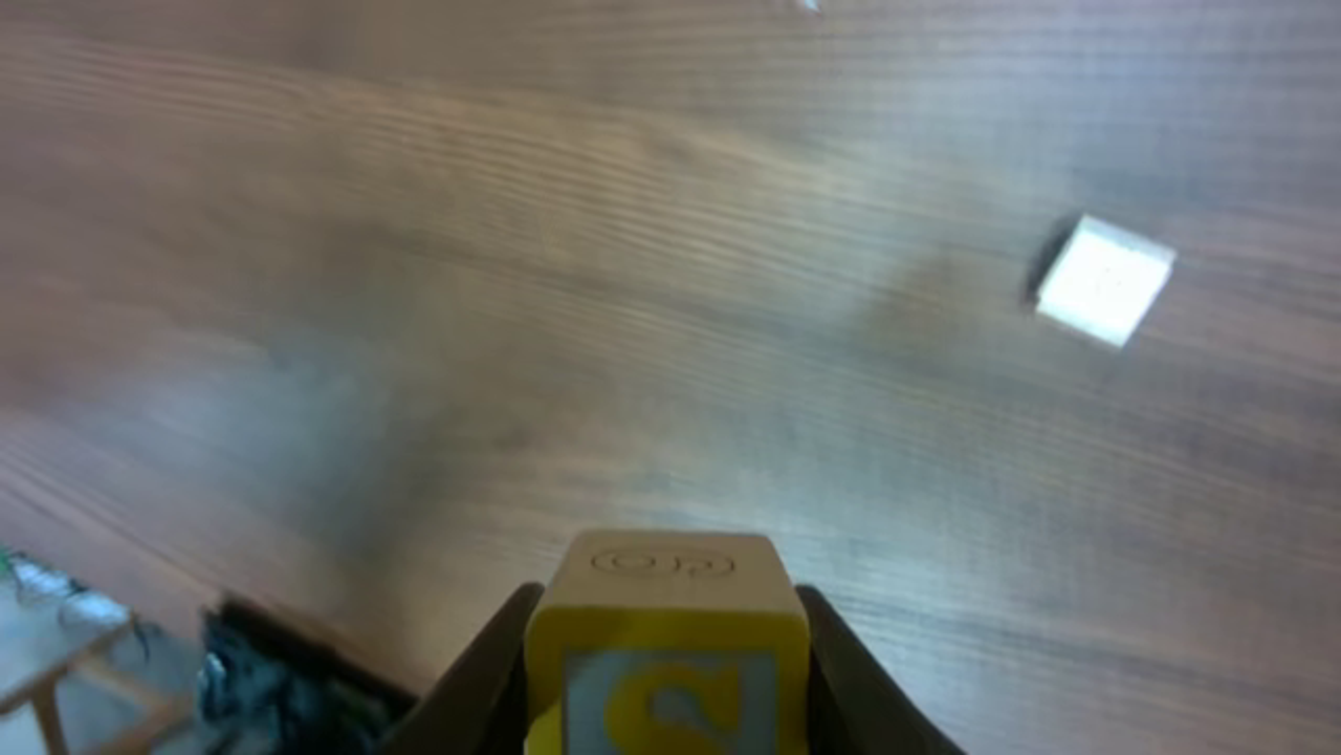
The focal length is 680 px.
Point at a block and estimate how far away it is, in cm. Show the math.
Position in the image: (667, 632)
Edge pixels: (526, 642), (807, 642)
Apparent span = 807 - 526 = 281 px
Real span ≈ 3.1 cm
Distance from the camera = focal length * real span / apparent span = 680 * 3.1 / 281 = 7.5 cm
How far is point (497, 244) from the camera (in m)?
0.338
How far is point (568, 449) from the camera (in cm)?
35.0
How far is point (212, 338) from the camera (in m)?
0.436
